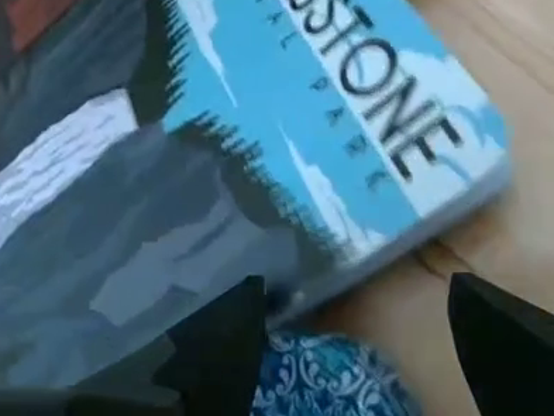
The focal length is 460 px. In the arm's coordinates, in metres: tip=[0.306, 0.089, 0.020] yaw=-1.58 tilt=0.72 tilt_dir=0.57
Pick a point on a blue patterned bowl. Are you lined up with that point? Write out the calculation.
Blue patterned bowl: at (319, 401)
Where the gripper would land if lowered vertically: (393, 296)
Error right in the image: about -0.007 m
Error up in the image: about -0.024 m
Image right, in the arm's axes = (cos(yaw), sin(yaw)) = (cos(-1.58), sin(-1.58)) = (-0.009, -1.000)
Image up, in the arm's axes = (-sin(yaw), cos(yaw)) = (1.000, -0.009)
Move = error right * image right + error up * image up = -0.007 * (-0.009, -1.000) + (-0.024) * (1.000, -0.009) = (-0.024, 0.007) m
New position = tip + move = (0.306, 0.089) + (-0.024, 0.007) = (0.282, 0.096) m
Distance to move = sqrt((-0.024)^2 + 0.007^2) = 0.025 m
Lined up (within 0.02 m)? 0.025 >= 0.02, so no
